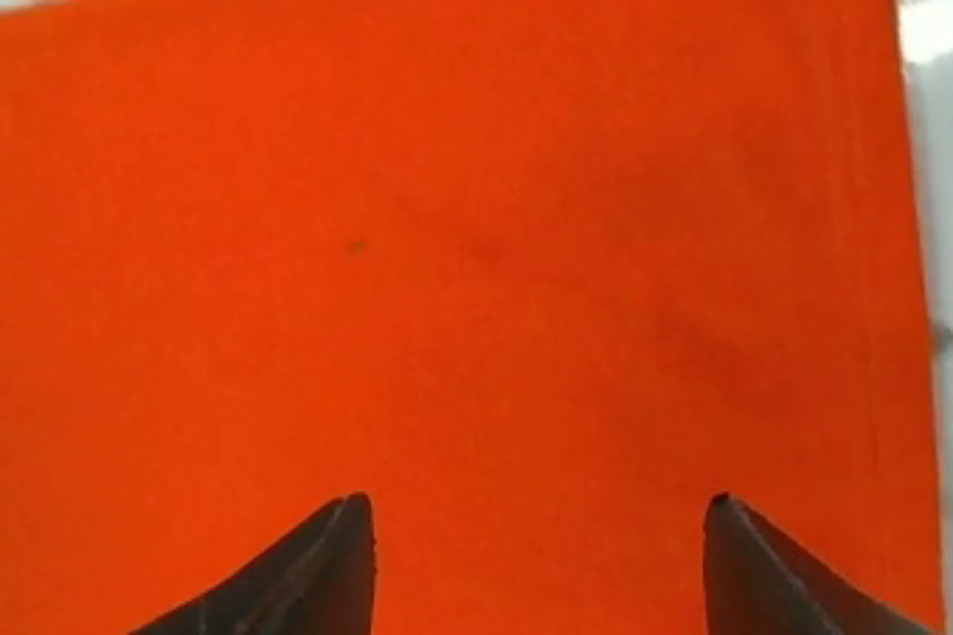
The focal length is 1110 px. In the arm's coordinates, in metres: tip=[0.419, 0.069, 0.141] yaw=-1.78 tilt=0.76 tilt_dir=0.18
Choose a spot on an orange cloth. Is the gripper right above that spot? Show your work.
Orange cloth: at (501, 223)
Where the gripper would land: (718, 377)
Gap right in the image ≈ -0.055 m
Gap up in the image ≈ 0.035 m
Image right, in the arm's axes = (cos(yaw), sin(yaw)) = (cos(-1.78), sin(-1.78)) = (-0.208, -0.978)
Image up, in the arm's axes = (-sin(yaw), cos(yaw)) = (0.978, -0.208)
Move = gap right × image right + gap up × image up = -0.055 × (-0.208, -0.978) + 0.035 × (0.978, -0.208) = (0.046, 0.047) m
Goal = tip + move = (0.419, 0.069) + (0.046, 0.047) = (0.465, 0.116) m
Length of the move = √(0.046² + 0.047²) = 0.066 m
Lined up (within 0.02 m)? 0.066 ≥ 0.02, so no
